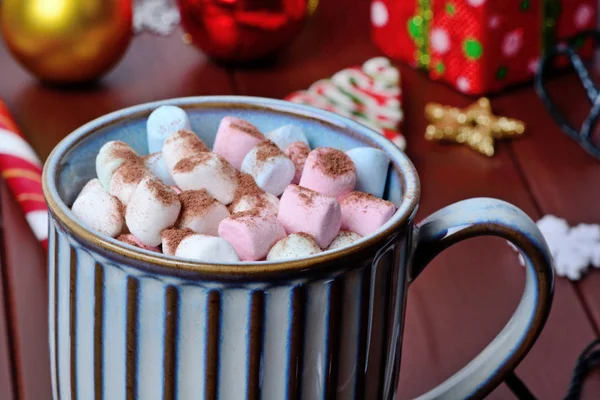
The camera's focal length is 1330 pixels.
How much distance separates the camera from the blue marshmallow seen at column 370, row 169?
Approx. 31.5 centimeters

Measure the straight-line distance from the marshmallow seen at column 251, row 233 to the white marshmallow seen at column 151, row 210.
Approx. 2.3 centimeters

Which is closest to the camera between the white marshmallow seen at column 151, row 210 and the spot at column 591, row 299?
The white marshmallow seen at column 151, row 210

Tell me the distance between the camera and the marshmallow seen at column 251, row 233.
Approx. 29.1 centimeters

